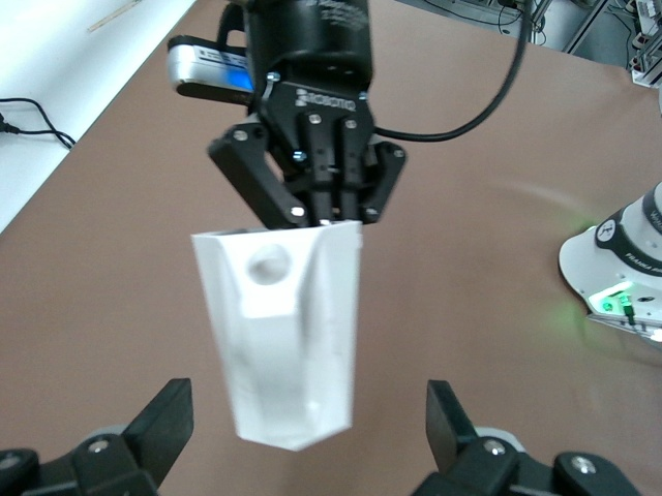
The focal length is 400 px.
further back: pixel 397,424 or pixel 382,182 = Pixel 397,424
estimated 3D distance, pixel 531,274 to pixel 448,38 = 26.0 inches
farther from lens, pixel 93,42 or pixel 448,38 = Pixel 448,38
